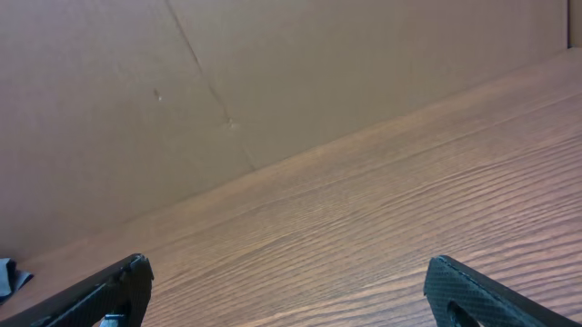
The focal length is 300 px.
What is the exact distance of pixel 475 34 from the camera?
55.0cm

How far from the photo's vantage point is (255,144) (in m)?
0.623

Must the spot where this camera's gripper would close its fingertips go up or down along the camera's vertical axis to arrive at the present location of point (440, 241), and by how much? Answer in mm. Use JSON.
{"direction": "down", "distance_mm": 47}

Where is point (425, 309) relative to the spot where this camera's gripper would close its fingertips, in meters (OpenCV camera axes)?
(0.117, 0.091, 0.156)

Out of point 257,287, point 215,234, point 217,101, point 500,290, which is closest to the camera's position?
point 500,290

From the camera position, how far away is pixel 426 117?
1.807 ft

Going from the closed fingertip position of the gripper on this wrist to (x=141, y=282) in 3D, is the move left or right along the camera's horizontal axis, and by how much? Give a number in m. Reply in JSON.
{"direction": "left", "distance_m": 0.044}

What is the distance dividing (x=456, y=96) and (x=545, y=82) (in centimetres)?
13.1

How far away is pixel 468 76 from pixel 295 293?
540 mm

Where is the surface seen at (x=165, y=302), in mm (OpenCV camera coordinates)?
(-163, 189, 391)

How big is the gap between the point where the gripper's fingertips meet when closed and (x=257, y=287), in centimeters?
28.2

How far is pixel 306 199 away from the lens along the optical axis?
47.3 cm

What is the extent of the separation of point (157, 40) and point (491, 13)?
60.9cm

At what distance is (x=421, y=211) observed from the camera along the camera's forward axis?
351 mm

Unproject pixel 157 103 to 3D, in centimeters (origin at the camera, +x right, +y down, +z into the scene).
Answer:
(-25.4, -11.5, 57.3)

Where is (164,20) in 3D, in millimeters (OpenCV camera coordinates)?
(-217, -247, 511)

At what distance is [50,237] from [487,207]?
884mm

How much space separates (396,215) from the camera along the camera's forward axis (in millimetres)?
360

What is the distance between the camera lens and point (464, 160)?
1.312 feet

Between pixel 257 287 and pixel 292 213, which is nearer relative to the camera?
pixel 257 287

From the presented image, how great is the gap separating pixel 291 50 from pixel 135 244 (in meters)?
0.480

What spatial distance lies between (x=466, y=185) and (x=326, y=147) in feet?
0.971

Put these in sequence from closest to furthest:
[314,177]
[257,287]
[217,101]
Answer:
[257,287] < [314,177] < [217,101]

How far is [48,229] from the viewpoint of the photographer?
2.259 ft

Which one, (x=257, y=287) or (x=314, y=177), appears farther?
(x=314, y=177)

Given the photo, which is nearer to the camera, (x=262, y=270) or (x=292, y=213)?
(x=262, y=270)

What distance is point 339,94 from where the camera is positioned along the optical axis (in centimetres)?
58.6
